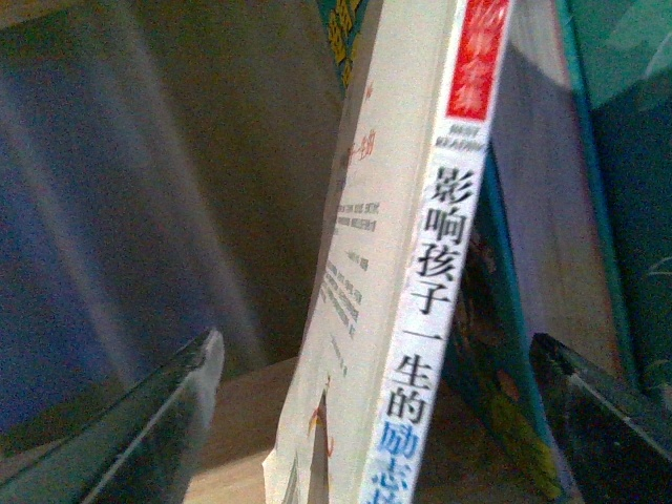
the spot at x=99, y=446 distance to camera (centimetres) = 6.3
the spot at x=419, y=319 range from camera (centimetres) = 6.6
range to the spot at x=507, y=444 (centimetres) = 16.8
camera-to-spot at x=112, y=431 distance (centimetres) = 6.6
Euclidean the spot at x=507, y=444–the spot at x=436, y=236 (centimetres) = 14.1
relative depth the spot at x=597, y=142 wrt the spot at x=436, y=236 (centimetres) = 6.3
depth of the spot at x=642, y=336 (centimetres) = 13.4
